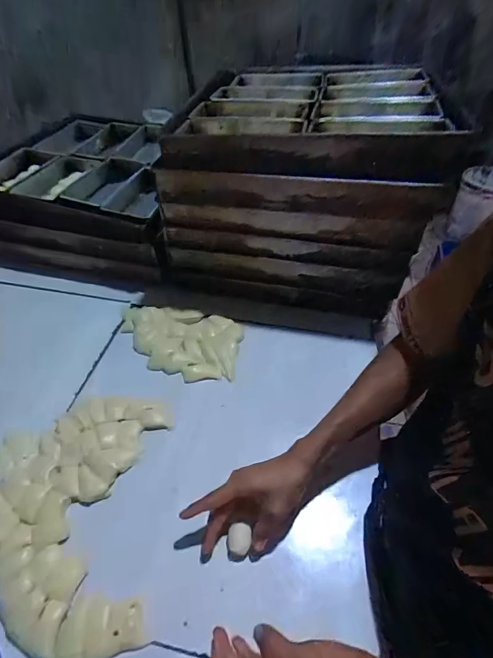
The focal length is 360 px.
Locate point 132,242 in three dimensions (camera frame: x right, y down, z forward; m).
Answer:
(-0.230, -0.175, 0.732)

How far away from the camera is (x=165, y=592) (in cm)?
41.6

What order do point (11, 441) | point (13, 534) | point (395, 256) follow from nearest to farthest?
point (13, 534)
point (11, 441)
point (395, 256)

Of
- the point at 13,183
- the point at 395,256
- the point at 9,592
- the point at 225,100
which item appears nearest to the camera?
the point at 9,592

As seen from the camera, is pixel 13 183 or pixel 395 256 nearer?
pixel 395 256

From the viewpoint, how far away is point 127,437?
1.815ft

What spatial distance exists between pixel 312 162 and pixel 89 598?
2.116 feet

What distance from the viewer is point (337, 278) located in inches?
27.31

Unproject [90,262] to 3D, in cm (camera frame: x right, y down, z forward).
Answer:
(-34.5, -14.7, 80.4)

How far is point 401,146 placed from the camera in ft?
1.719

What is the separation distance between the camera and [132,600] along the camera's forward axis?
0.407 metres

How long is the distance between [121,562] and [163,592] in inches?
2.44

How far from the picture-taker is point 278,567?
44.2cm

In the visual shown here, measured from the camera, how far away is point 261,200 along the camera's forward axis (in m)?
0.573

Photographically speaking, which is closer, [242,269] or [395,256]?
[395,256]

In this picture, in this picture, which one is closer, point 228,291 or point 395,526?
point 395,526

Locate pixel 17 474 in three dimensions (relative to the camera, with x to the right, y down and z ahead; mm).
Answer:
(-327, 208, 519)

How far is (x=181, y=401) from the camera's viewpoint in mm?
604

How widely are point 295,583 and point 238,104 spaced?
2.681 ft

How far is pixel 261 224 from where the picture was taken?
624mm

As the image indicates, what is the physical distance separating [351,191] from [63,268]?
25.51 inches

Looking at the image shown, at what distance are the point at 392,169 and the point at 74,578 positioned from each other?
66.8cm

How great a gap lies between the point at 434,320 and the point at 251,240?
34.5cm
